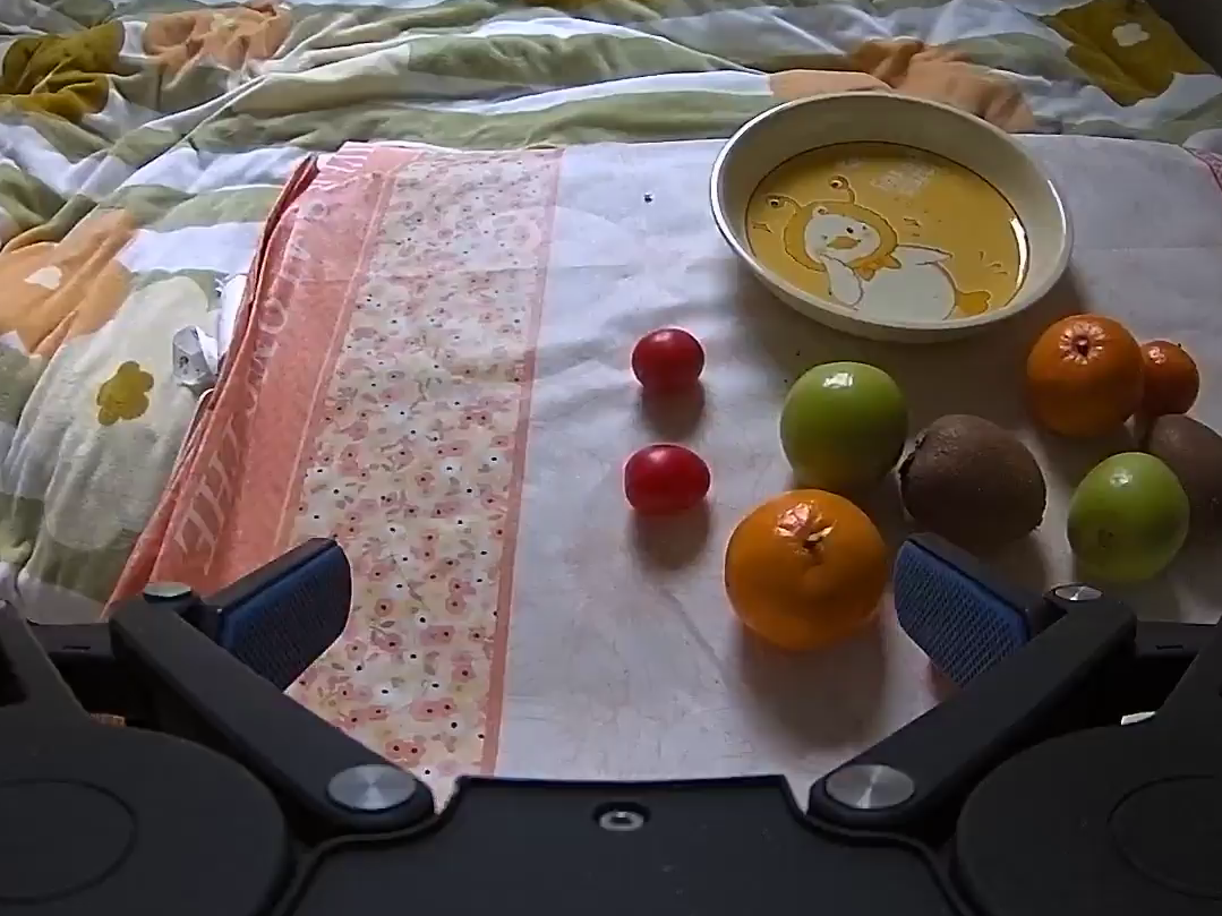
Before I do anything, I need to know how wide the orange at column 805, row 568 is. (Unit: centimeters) 6.2 centimeters
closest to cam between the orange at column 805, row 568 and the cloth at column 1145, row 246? the orange
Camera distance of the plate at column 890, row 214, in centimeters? 46.8 centimeters
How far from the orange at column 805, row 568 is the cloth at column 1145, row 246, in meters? 0.331 meters
